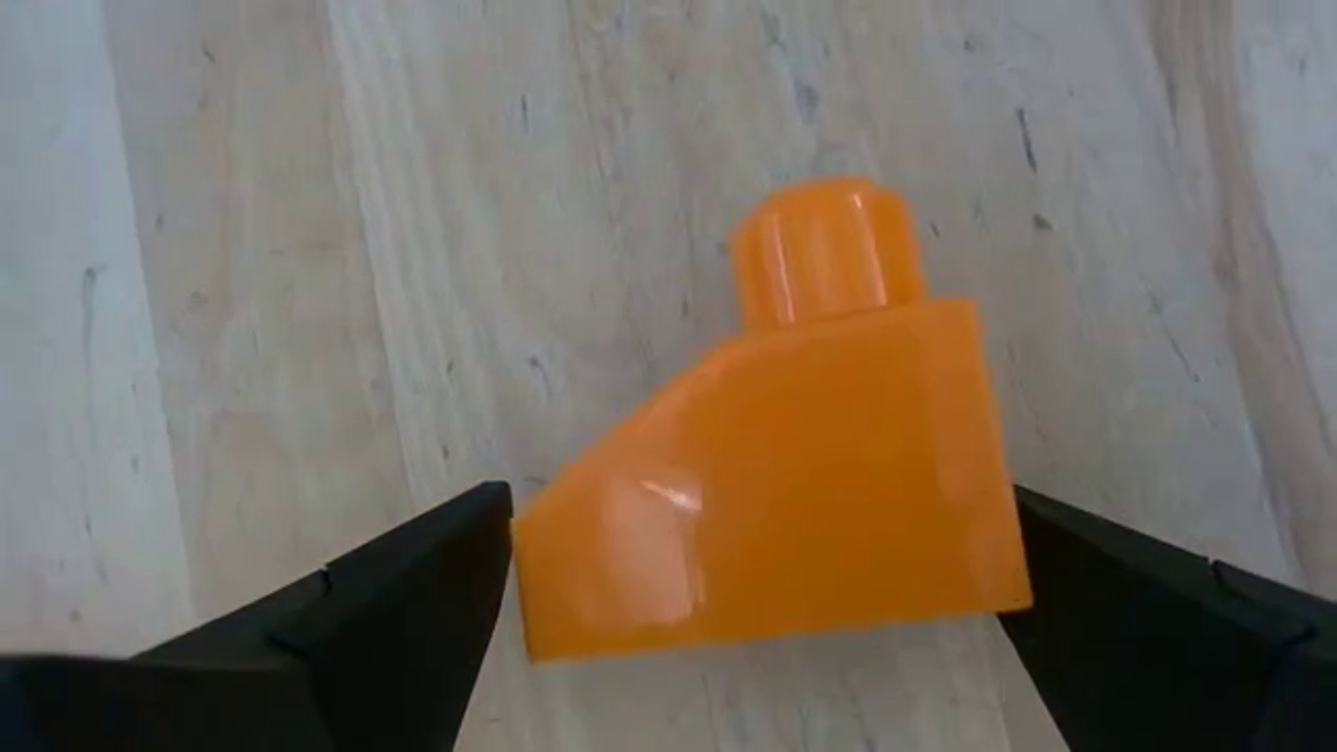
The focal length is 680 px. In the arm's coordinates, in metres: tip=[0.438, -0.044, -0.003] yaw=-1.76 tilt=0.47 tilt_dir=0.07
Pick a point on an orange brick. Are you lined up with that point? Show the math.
Orange brick: pixel (784, 491)
Going straight down, the gripper lands at: (736, 501)
Gap right in the picture ≈ 0.008 m
Gap up in the picture ≈ 0.002 m
Picture right, in the arm's axes = (cos(yaw), sin(yaw)) = (cos(-1.76), sin(-1.76)) = (-0.188, -0.982)
Picture up, in the arm's axes = (-sin(yaw), cos(yaw)) = (0.982, -0.188)
Move = gap right × picture right + gap up × picture up = 0.008 × (-0.188, -0.982) + 0.002 × (0.982, -0.188) = (0.000, -0.008) m
Target = tip + move = (0.438, -0.044) + (0.000, -0.008) = (0.438, -0.052) m
Distance to move = √(0.000² + (-0.008)²) = 0.008 m
Lined up (within 0.02 m)? 0.008 < 0.02, so yes
